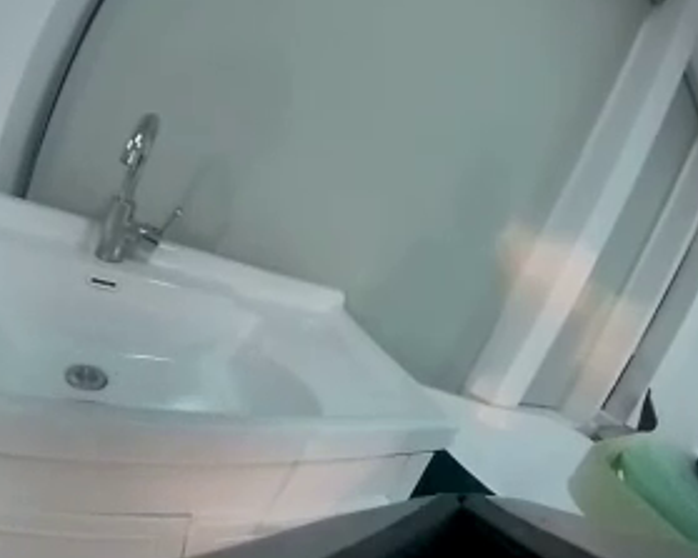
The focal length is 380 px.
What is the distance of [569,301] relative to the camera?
1352 mm

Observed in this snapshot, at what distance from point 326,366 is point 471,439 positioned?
2.399 feet

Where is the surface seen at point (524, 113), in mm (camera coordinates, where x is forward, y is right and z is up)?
(1145, 567, 582)

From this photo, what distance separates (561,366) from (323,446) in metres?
1.832

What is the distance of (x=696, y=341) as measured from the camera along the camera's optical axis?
92.01 inches

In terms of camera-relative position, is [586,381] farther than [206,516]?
Yes

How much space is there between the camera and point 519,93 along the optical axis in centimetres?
111.2

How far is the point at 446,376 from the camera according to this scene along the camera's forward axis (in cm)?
142.5

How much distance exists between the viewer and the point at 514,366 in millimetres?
1360

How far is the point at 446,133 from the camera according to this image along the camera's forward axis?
3.507 feet

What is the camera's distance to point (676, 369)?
7.385 ft

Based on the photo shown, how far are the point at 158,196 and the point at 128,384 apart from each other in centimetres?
43.2

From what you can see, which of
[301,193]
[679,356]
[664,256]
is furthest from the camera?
[679,356]

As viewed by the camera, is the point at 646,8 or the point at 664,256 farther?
the point at 664,256

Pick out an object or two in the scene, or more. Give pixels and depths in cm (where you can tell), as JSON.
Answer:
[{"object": "sink", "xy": [31, 416]}, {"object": "dish", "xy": [679, 489], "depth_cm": 8.3}]

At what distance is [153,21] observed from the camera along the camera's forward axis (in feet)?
2.371

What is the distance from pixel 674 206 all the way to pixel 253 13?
2297 mm

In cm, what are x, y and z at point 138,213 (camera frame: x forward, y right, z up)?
(84.7, -47.5, 14.7)
